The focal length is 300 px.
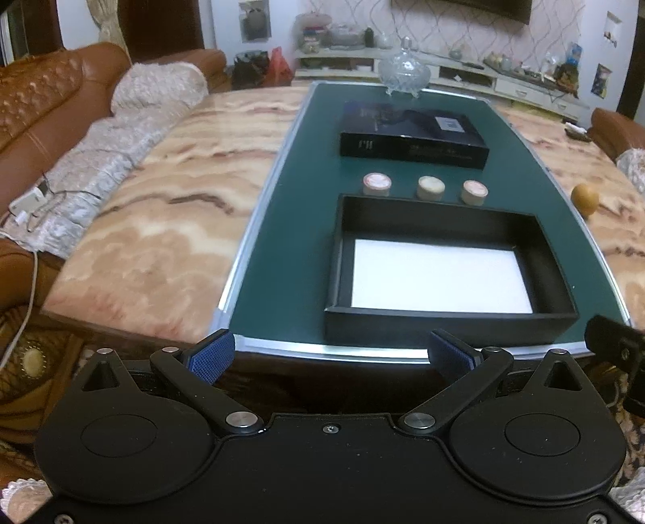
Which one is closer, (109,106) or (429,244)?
(429,244)

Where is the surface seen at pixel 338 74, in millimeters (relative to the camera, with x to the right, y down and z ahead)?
(58, -1302, 1835)

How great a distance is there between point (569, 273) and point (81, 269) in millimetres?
765

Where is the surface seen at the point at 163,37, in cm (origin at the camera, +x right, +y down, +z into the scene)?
(-146.6, -196.2, 180.4)

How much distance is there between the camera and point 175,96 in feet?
3.741

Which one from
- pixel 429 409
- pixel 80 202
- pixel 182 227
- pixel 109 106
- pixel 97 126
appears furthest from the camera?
pixel 109 106

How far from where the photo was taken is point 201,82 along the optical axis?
3.993 ft

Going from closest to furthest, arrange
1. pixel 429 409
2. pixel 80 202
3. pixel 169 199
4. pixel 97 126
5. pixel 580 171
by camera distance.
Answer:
1. pixel 429 409
2. pixel 169 199
3. pixel 580 171
4. pixel 80 202
5. pixel 97 126

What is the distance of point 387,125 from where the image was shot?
0.509 metres

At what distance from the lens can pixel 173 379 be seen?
0.074m

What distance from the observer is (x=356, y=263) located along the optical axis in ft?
1.179

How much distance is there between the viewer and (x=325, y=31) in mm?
1683

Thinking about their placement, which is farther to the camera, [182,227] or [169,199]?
[169,199]

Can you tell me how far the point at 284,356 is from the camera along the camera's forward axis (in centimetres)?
28.4

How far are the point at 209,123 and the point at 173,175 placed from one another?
10.09 inches

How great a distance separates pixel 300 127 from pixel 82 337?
589 mm

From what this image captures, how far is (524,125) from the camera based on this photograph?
2.397 ft

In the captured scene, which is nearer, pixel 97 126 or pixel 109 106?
pixel 97 126

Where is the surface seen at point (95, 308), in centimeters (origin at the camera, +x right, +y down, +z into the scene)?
(-32.9, 6.8, 32.5)

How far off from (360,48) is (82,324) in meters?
2.262

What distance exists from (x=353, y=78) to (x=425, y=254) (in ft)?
6.450

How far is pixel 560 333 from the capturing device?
0.847 feet

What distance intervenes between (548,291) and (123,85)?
1.856 meters
